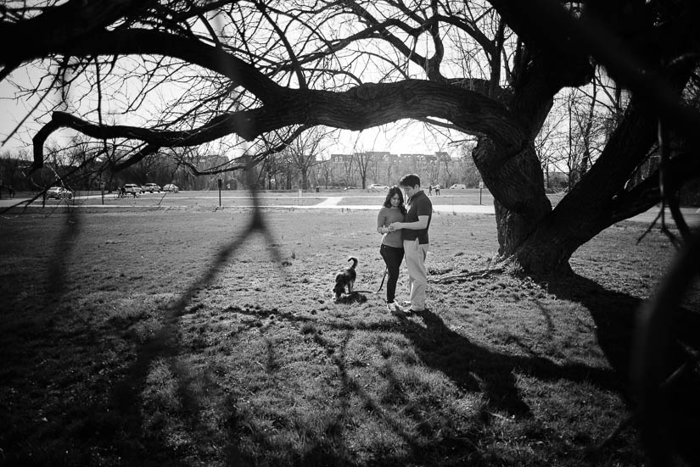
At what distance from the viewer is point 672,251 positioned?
1020cm

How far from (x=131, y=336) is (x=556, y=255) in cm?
723

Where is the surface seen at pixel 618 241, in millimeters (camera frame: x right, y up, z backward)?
(9006, -285, -11602)

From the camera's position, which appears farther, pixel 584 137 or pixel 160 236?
pixel 160 236

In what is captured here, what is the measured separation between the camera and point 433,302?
5902 mm

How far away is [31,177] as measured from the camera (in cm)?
389

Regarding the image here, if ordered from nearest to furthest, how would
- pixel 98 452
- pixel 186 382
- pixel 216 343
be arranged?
pixel 98 452, pixel 186 382, pixel 216 343

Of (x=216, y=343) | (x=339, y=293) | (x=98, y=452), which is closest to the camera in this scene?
(x=98, y=452)

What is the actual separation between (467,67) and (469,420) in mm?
7036

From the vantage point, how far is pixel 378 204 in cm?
2958

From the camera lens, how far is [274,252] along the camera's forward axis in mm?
10484

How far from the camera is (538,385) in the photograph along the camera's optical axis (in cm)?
343

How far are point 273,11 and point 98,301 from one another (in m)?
5.63

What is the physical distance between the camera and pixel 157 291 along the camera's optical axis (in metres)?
6.80

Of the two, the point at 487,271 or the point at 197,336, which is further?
the point at 487,271

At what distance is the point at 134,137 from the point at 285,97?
185 cm

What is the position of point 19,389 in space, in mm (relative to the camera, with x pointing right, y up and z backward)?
(-3299, -1557, -3443)

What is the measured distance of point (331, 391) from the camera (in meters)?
3.37

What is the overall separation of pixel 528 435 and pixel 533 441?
7 cm

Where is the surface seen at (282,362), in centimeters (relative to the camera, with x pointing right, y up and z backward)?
(-78, -149, -398)

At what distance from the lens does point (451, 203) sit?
29641mm

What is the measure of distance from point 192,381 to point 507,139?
16.6 feet

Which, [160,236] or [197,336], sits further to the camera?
[160,236]
